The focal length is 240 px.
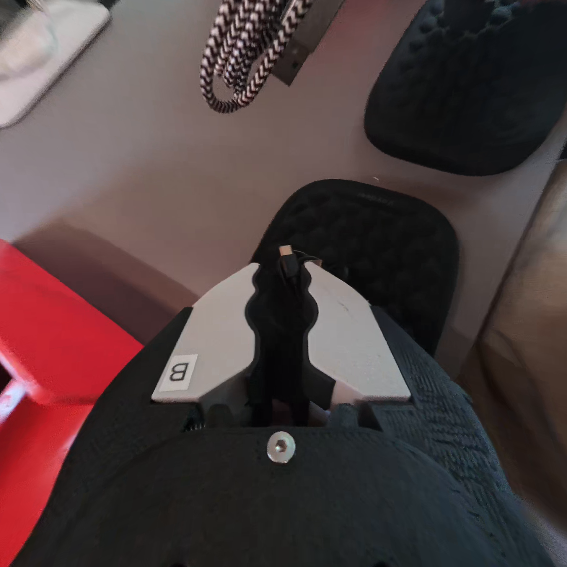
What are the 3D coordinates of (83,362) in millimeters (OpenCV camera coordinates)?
(-85, 34, 101)

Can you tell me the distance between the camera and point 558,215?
0.489 feet

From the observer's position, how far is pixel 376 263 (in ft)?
0.481

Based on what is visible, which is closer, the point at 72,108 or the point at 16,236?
the point at 16,236

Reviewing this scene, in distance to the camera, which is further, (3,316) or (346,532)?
(3,316)

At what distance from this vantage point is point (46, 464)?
0.170 m

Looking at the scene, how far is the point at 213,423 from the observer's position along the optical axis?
0.057 meters

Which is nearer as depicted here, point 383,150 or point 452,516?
point 452,516

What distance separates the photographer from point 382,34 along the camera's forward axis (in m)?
0.228

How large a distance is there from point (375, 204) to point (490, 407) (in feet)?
0.491

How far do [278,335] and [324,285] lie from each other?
0.177 feet

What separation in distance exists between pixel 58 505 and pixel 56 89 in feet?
1.544

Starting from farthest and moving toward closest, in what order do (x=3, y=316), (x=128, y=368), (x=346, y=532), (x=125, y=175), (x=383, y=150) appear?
(x=125, y=175) → (x=383, y=150) → (x=3, y=316) → (x=128, y=368) → (x=346, y=532)

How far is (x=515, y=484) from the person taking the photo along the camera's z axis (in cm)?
14.1

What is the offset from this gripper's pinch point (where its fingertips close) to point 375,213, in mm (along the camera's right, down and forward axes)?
(61, -36, 13)

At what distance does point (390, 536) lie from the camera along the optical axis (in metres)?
0.038

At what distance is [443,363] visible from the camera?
0.142 m

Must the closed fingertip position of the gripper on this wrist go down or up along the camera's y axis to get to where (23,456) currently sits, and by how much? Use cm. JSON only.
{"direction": "down", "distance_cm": 13.6}

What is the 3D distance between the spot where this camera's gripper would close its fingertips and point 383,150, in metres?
0.134

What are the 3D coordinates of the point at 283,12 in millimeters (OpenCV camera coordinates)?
(0, -79, 69)

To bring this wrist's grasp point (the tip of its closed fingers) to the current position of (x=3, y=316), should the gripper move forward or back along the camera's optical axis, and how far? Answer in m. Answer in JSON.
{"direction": "back", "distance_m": 0.045}

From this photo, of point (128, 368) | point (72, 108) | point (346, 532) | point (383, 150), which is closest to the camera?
point (346, 532)

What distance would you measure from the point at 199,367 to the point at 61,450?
0.192m

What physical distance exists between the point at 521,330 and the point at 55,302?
0.944ft

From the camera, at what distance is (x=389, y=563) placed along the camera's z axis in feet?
0.119

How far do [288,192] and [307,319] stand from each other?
13.2 cm

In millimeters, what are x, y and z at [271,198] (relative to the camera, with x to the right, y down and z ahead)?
(-10, -72, 200)
